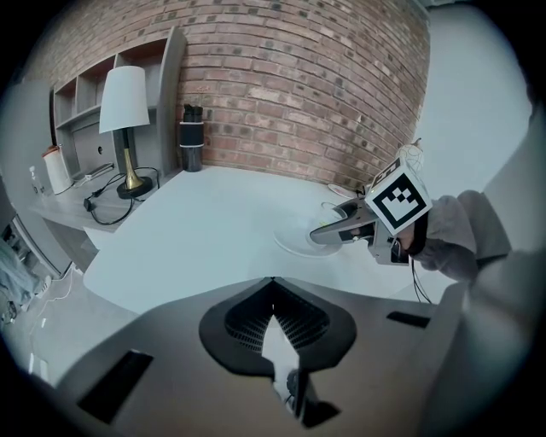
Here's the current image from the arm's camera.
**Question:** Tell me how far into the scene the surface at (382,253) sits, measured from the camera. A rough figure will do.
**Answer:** 17 cm.

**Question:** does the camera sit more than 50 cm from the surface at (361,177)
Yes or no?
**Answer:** Yes.

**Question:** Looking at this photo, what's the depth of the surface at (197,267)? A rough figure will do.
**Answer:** 17 cm.

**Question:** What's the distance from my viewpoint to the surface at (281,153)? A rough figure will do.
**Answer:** 56 cm.

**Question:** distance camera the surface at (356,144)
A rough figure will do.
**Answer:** 56 cm.

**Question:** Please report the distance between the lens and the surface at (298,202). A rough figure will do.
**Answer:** 42 cm.

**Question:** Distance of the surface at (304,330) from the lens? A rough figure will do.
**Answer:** 6 cm.

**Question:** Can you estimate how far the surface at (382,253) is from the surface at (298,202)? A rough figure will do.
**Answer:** 29 cm.

